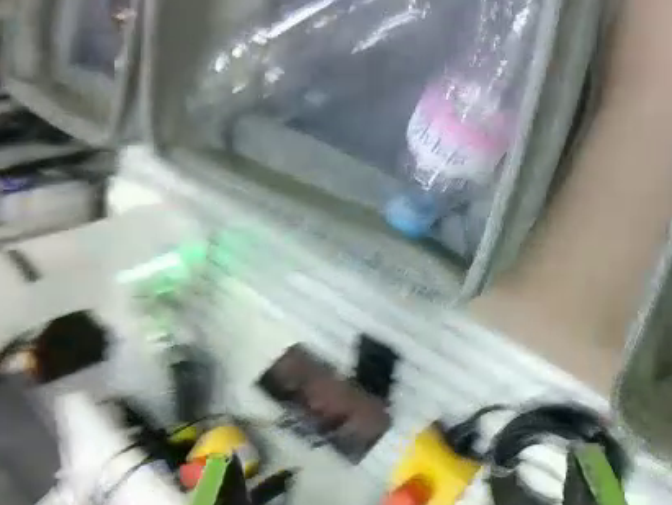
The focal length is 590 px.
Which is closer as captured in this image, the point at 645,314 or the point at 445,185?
the point at 645,314

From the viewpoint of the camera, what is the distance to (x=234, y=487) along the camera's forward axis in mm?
130

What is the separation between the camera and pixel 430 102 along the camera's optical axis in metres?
0.318

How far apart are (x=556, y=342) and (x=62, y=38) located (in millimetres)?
668

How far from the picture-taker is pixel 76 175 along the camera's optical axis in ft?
6.834

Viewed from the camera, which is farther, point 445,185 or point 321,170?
point 321,170

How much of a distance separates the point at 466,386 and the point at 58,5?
2.164 feet

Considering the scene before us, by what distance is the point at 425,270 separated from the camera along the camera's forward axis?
347mm

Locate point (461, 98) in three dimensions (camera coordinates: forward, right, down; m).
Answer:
(0.301, 0.065, -0.082)

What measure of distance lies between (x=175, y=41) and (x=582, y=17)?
30.2cm

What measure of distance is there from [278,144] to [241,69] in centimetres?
7.2

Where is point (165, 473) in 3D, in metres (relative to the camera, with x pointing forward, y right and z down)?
(0.852, -0.269, 0.335)

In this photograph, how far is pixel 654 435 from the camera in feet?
0.840

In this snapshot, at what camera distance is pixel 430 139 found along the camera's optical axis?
0.319m

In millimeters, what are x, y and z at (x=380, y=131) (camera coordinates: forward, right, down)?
(408, 30, -85)

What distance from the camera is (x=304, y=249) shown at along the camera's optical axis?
690mm

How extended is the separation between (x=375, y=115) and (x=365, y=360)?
341mm

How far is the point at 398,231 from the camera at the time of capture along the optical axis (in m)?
0.382

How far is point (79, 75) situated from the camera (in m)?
0.675

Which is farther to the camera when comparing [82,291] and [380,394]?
[82,291]

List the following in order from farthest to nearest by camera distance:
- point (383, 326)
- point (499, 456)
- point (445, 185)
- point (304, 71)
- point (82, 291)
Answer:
point (82, 291) → point (383, 326) → point (499, 456) → point (304, 71) → point (445, 185)

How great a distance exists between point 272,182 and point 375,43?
0.124m

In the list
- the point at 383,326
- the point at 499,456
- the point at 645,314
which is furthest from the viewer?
the point at 383,326
